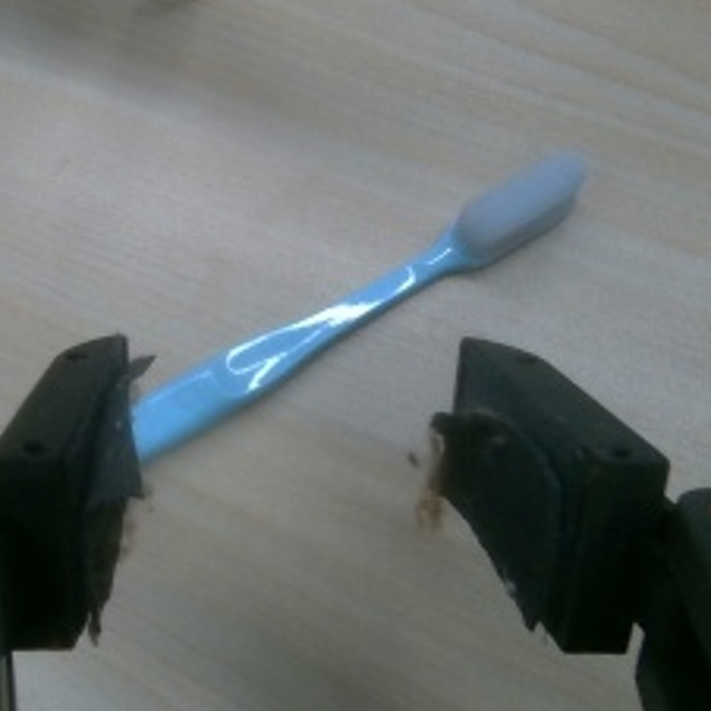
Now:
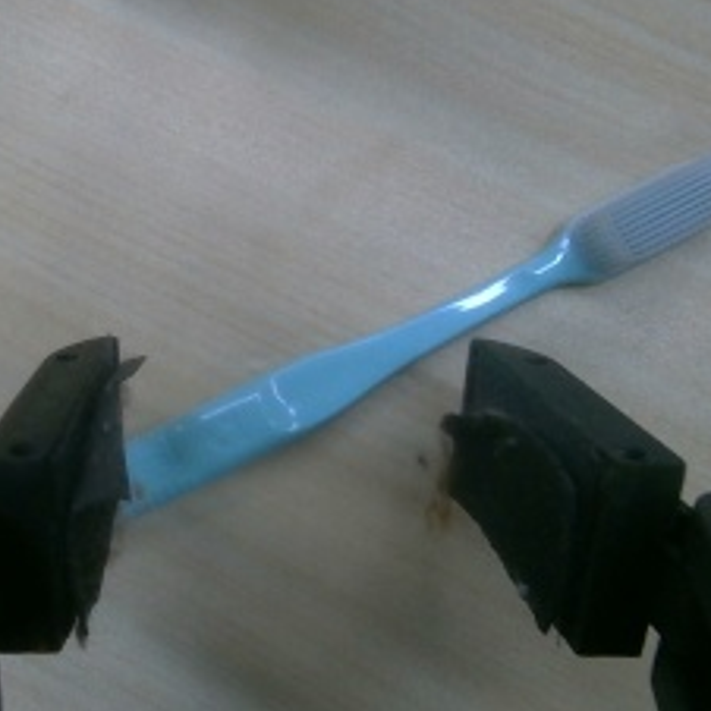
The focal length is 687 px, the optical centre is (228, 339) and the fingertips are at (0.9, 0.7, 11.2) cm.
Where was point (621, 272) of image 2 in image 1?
[497, 259]
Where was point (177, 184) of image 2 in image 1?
[149, 219]
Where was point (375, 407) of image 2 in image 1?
[309, 378]
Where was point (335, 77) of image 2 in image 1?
[267, 132]
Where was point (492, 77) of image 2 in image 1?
[387, 122]
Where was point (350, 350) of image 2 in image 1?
[285, 334]
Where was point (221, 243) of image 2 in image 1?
[184, 261]
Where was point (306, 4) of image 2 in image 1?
[243, 82]
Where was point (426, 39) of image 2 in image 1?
[335, 99]
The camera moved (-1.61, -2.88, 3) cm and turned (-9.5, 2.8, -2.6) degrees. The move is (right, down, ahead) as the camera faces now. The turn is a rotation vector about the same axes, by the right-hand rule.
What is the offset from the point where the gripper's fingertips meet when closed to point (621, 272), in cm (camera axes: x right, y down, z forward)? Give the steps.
Same point in image 1: (497, 259)
Lens distortion: small
With the camera's turn undone = (497, 259) rotated by (9.5, -2.8, 2.6) degrees = (473, 155)
Shift in x = 473 − 621 = -148 px
Pixels from centre = 473 − 228 = 245 px
Depth = (focal length × move right − pixels from centre × move ahead) / shift = (687 × (-1.61) − 245 × 3) / (-148) = (-1106.07 − 735) / (-148) = -1841.07 / (-148) = 12.4 cm
Right of the camera = (x − centre x) × depth / focal length = (621 − 228) × 12.4 / 687 = 7.1 cm
Down from the camera = (y − centre y) × depth / focal length = (272 − 339) × 12.4 / 687 = -1.2 cm
Offset = (right, down, depth) − fingertips = (7.1, -1.2, 12.4) − (0.9, 0.7, 11.2) = (6.2, -1.9, 1.2) cm
If I closed now, would that point be between the fingertips? no
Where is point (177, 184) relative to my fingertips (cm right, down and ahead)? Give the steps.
Same point in image 1: (149, 219)
Lens distortion: small
With the camera's turn undone = (149, 219) rotated by (9.5, -2.8, 2.6) degrees = (119, 91)
Shift in y = 91 − 184 = -93 px
Pixels from centre = 91 − 339 = -248 px
Depth = (focal length × move down − pixels from centre × move ahead) / shift = (687 × (-2.88) − (-248) × 3) / (-93) = (-1978.56 − (-744)) / (-93) = -1234.56 / (-93) = 13.3 cm
Right of the camera = (x − centre x) × depth / focal length = (177 − 228) × 13.3 / 687 = -1.0 cm
Down from the camera = (y − centre y) × depth / focal length = (184 − 339) × 13.3 / 687 = -3.0 cm
Offset = (right, down, depth) − fingertips = (-1.0, -3.0, 13.3) − (0.9, 0.7, 11.2) = (-1.9, -3.7, 2.1) cm
If I closed now, would that point be between the fingertips? no
